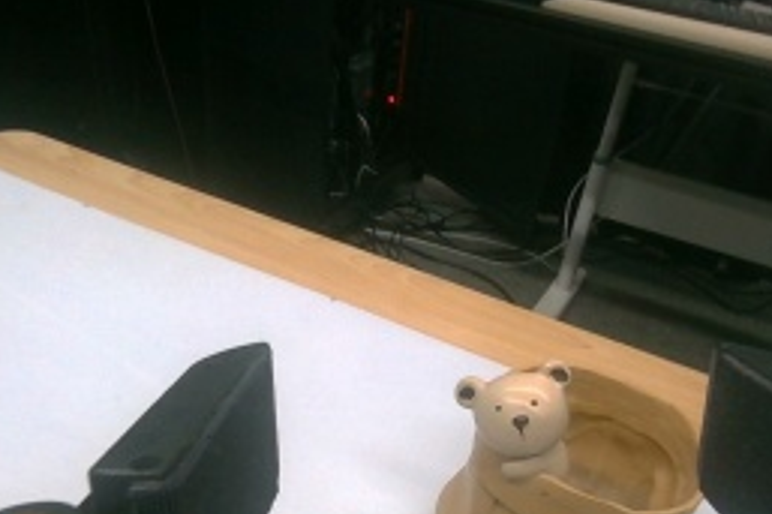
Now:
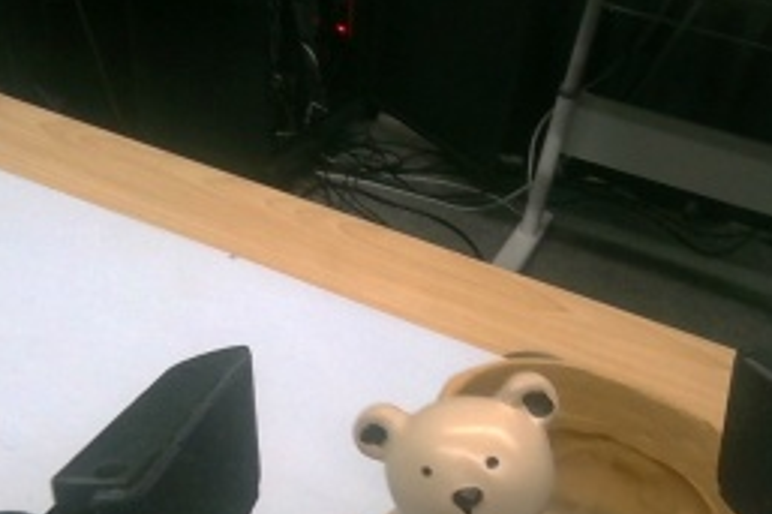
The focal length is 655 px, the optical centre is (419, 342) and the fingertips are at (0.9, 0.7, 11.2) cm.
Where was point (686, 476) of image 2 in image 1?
[661, 443]
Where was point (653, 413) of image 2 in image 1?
[640, 401]
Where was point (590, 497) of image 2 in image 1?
[598, 464]
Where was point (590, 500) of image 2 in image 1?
[598, 467]
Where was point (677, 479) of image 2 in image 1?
[655, 446]
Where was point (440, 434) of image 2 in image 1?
[505, 391]
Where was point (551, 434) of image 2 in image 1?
[567, 398]
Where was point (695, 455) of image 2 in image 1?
[665, 428]
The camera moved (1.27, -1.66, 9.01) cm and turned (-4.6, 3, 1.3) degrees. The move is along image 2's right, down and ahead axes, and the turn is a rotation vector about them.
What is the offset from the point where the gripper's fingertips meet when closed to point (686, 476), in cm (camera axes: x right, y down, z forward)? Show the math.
In image 1: (661, 443)
Lens distortion: small
Without the rotation = (661, 443) rotated by (4.6, -3, -1.3) degrees = (622, 383)
Shift in y = 383 - 476 = -93 px
Pixels from centre = 383 - 342 = 41 px
Depth = (focal length × move down - pixels from centre × move ahead) / shift = (655 × (-1.66) - 41 × 9.01) / (-93) = (-1087.3 - 369.41) / (-93) = -1456.71 / (-93) = 15.7 cm
Right of the camera = (x - centre x) × depth / focal length = (686 - 419) × 15.7 / 655 = 6.4 cm
Down from the camera = (y - centre y) × depth / focal length = (476 - 342) × 15.7 / 655 = 3.2 cm
From the fingertips = (right, down, depth) - fingertips = (6.4, 3.2, 15.7) - (0.9, 0.7, 11.2) = (5.5, 2.5, 4.5) cm
Between the fingers? no
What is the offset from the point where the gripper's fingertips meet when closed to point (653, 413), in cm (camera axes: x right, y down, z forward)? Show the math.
In image 1: (640, 401)
Lens distortion: small
Without the rotation = (640, 401) rotated by (4.6, -3, -1.3) degrees = (602, 343)
Shift in y = 343 - 413 = -70 px
Pixels from centre = 343 - 342 = 1 px
Depth = (focal length × move down - pixels from centre × move ahead) / shift = (655 × (-1.66) - 1 × 9.01) / (-70) = (-1087.3 - 9.01) / (-70) = -1096.31 / (-70) = 15.7 cm
Right of the camera = (x - centre x) × depth / focal length = (653 - 419) × 15.7 / 655 = 5.6 cm
Down from the camera = (y - centre y) × depth / focal length = (413 - 342) × 15.7 / 655 = 1.7 cm
From the fingertips = (right, down, depth) - fingertips = (5.6, 1.7, 15.7) - (0.9, 0.7, 11.2) = (4.7, 1.0, 4.5) cm
Between the fingers? no
